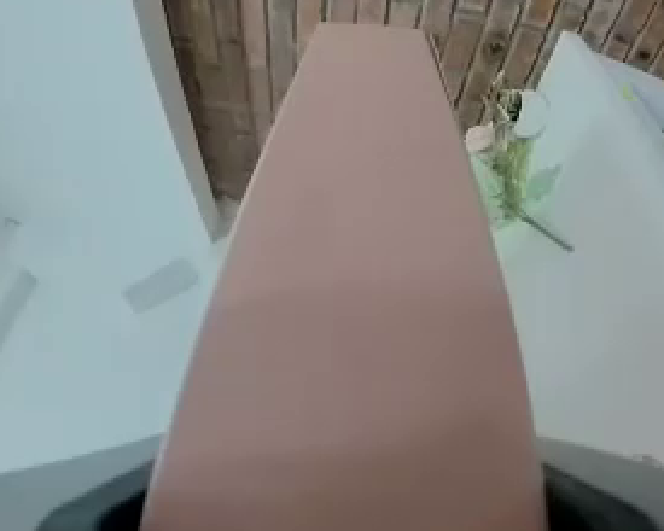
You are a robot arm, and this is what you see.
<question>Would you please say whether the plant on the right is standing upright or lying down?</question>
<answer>The plant is lying down on the pale surface.</answer>
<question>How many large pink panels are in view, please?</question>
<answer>There is one large pink panel.</answer>
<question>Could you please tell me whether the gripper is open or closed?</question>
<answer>The gripper appears to be open, with its dark parts set apart at the lower left and lower right edges.</answer>
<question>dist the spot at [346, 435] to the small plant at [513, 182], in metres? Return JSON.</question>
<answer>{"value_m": 0.495}</answer>
